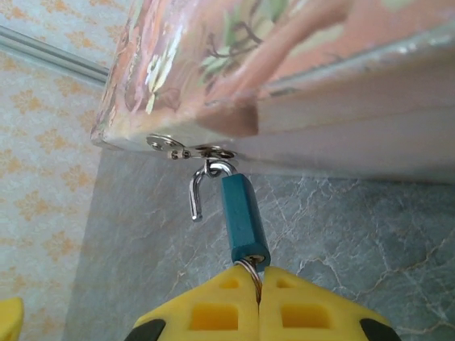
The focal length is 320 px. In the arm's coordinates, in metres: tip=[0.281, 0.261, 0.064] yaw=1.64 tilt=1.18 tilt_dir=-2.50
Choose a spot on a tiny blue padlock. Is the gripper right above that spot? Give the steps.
Tiny blue padlock: at (248, 243)
Spot straight below the gripper: (367, 289)
Error right in the image ≈ 0.002 m
Error up in the image ≈ 0.010 m
Image right, in the arm's axes = (cos(yaw), sin(yaw)) = (cos(1.64), sin(1.64)) = (-0.069, 0.998)
Image up, in the arm's axes = (-sin(yaw), cos(yaw)) = (-0.998, -0.069)
Move = error right · image right + error up · image up = 0.002 · (-0.069, 0.998) + 0.010 · (-0.998, -0.069) = (-0.010, 0.001) m
New position = tip + move = (0.281, 0.261) + (-0.010, 0.001) = (0.271, 0.262) m
Distance to move = √((-0.010)² + 0.001²) = 0.010 m
Lined up (within 0.02 m)? 0.010 < 0.02, so yes
